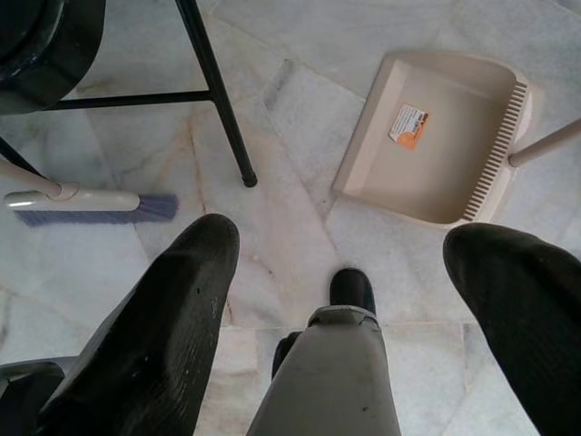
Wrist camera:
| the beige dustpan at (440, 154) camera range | 595 millimetres. |
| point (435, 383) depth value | 603 millimetres. |
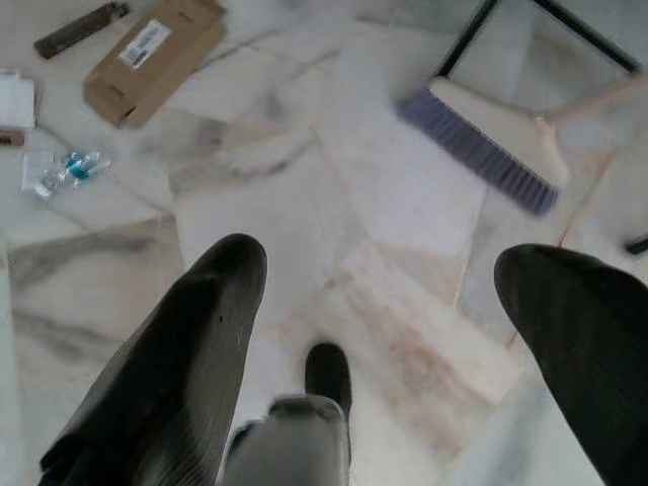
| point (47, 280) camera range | 718 millimetres. |
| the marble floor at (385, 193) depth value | 701 millimetres. |
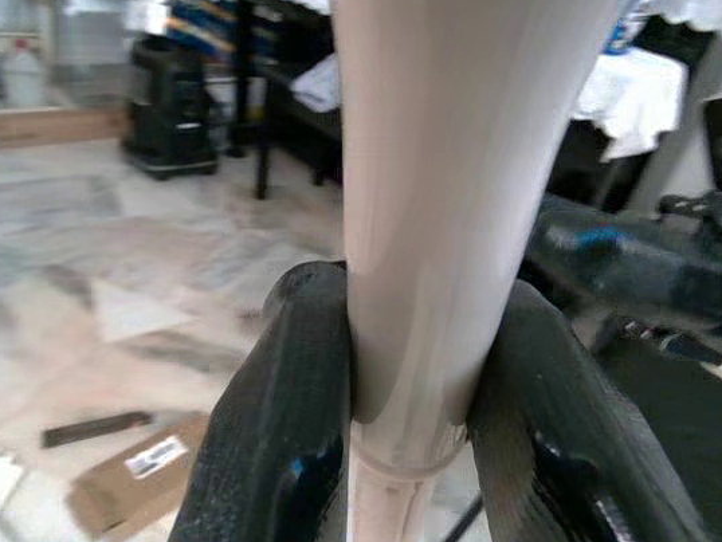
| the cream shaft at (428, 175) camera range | 58 millimetres. |
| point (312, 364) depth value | 69 millimetres. |
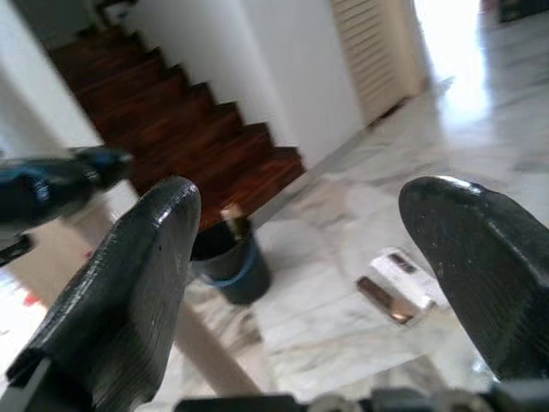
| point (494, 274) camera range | 66 millimetres. |
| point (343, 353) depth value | 1038 millimetres. |
